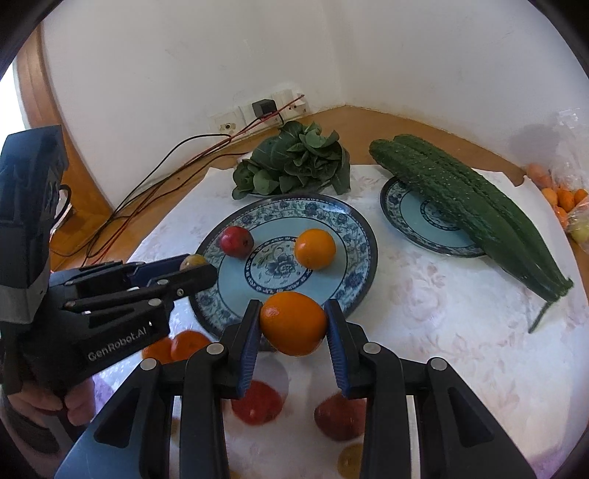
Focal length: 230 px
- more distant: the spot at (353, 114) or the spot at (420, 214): the spot at (353, 114)
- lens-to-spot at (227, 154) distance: 17.9 inches
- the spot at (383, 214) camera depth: 8.9 inches
